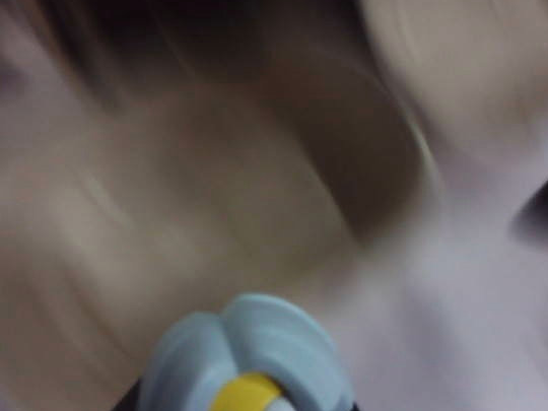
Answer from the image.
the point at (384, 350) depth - 214 mm
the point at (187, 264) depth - 216 mm
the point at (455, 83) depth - 263 mm
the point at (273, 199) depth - 230 mm
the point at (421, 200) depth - 240 mm
